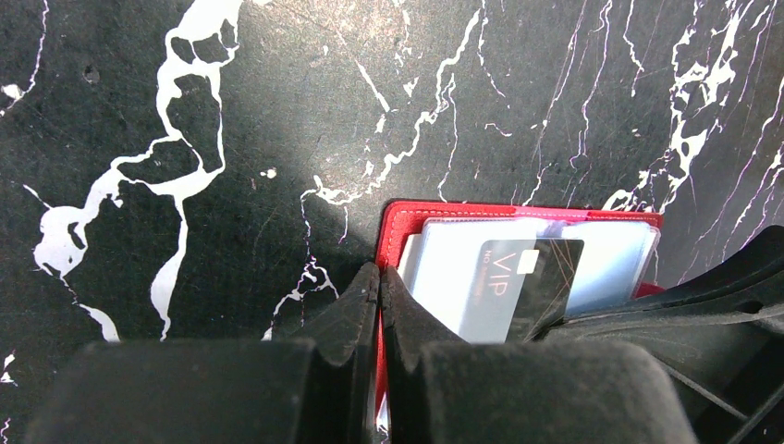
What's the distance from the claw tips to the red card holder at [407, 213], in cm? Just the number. 2.5
